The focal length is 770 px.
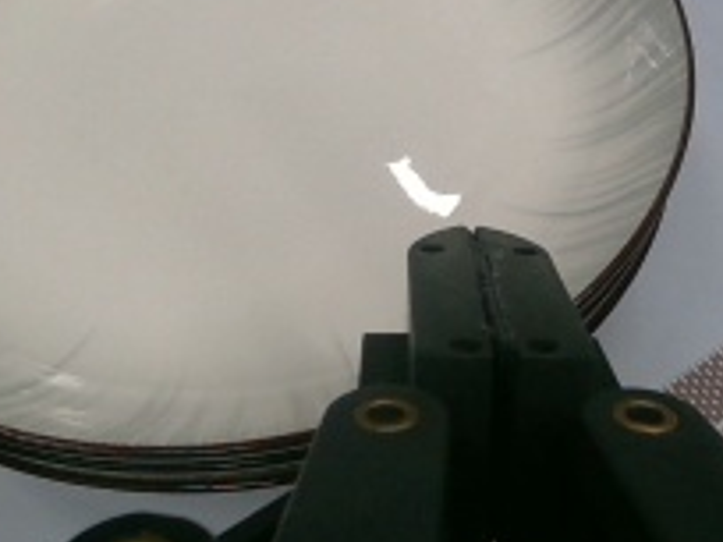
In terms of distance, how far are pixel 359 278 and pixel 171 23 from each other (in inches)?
3.64

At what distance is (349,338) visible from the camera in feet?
0.540

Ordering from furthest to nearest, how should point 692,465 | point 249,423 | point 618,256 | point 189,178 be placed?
1. point 189,178
2. point 249,423
3. point 618,256
4. point 692,465

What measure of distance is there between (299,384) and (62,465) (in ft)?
0.166

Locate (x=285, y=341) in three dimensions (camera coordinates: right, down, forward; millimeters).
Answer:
(-16, 15, 165)

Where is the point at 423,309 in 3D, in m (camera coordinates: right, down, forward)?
(0.007, 0.005, 0.090)

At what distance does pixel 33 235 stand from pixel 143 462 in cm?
8.7

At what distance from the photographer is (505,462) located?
3.09 inches

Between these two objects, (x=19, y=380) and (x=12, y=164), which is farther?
(x=12, y=164)

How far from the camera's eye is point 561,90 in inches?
7.28

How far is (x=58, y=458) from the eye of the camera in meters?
0.118

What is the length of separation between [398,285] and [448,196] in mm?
28

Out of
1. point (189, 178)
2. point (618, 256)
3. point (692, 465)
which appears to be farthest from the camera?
point (189, 178)

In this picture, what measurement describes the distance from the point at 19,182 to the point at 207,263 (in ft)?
0.169

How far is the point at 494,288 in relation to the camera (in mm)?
94

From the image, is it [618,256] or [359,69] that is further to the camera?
[359,69]

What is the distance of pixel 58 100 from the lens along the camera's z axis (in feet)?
0.651

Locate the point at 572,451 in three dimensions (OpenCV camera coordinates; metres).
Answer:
(0.020, 0.017, 0.073)

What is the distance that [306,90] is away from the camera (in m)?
0.199

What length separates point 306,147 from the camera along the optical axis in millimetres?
191

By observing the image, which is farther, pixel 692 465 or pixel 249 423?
pixel 249 423

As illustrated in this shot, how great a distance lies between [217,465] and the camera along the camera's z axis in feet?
0.374

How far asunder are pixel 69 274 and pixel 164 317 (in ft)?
0.082
